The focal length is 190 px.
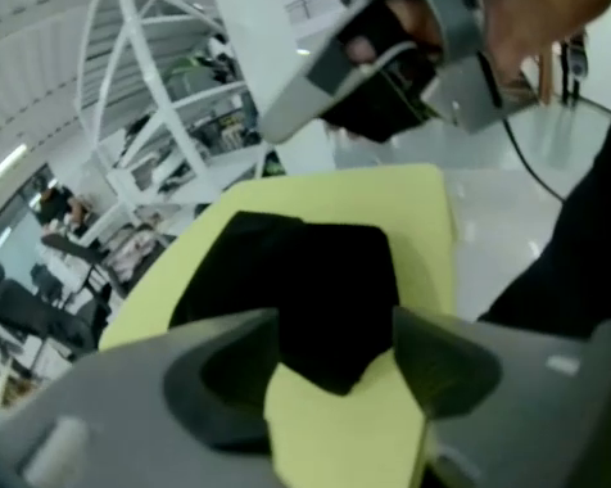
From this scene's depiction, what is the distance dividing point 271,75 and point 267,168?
2.436ft

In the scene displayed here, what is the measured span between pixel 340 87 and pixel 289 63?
103.4 centimetres

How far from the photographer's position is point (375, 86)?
0.300 ft

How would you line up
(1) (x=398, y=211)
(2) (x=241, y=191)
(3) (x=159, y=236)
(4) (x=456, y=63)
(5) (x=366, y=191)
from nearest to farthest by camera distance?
1. (4) (x=456, y=63)
2. (1) (x=398, y=211)
3. (5) (x=366, y=191)
4. (2) (x=241, y=191)
5. (3) (x=159, y=236)

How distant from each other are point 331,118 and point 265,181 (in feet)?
1.542

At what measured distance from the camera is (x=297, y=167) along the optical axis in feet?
3.549

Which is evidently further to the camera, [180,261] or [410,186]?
[180,261]

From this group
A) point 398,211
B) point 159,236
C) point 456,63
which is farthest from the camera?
point 159,236

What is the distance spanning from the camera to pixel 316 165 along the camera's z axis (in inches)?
42.05

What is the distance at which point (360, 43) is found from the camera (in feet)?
0.208

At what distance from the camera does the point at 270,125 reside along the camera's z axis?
0.354ft

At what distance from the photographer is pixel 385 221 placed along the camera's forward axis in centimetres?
29.1

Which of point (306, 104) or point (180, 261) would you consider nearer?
point (306, 104)

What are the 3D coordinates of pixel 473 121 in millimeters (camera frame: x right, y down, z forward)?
(105, -76, 79)

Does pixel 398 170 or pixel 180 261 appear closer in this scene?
pixel 398 170

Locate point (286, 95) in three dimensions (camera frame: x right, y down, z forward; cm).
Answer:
(-1.3, -8.1, 8.9)

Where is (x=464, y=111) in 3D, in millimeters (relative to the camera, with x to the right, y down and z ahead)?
(95, -80, 77)

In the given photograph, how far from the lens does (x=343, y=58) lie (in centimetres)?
7.0

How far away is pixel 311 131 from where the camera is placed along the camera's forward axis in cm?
96.5

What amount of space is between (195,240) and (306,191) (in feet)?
0.989

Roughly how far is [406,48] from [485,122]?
7.1 centimetres

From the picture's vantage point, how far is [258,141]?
1437 millimetres

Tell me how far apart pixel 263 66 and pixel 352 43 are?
98.1cm
